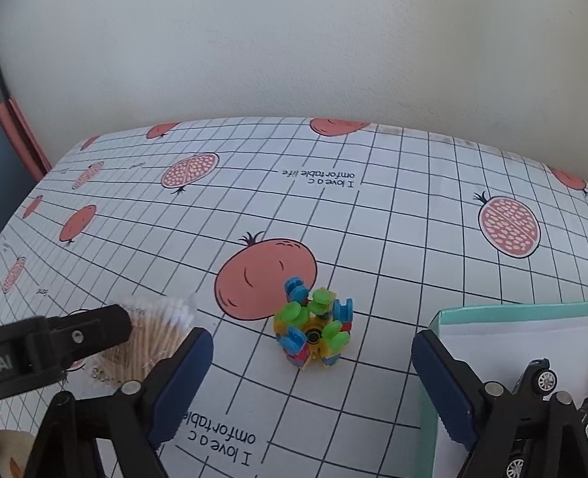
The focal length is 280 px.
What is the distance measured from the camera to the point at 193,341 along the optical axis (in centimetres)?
9.2

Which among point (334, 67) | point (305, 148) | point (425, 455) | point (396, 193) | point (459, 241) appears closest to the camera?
point (425, 455)

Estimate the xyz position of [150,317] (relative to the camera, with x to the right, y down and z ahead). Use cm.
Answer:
(-8.5, 4.5, 14.3)

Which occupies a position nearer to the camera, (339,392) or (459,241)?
(339,392)

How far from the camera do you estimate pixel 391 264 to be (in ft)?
0.57

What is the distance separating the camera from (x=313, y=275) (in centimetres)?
17.9

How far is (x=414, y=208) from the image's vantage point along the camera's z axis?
0.663 ft

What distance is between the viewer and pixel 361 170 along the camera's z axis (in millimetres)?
240

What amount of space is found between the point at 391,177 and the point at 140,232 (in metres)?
0.24

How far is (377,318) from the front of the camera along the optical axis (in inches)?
5.97

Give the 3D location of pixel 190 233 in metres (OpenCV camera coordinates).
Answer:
(-0.088, -0.005, 0.225)

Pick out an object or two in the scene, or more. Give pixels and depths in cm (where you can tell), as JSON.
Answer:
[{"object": "toy car", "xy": [536, 379]}, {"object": "teal box", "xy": [543, 309], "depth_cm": 10.5}]

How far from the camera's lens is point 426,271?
0.17m

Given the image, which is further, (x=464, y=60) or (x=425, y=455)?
(x=464, y=60)

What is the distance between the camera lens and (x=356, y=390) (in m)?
0.13

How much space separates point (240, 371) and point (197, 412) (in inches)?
1.50

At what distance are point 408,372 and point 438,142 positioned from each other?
23.5cm

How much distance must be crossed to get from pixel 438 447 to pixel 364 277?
0.373 ft
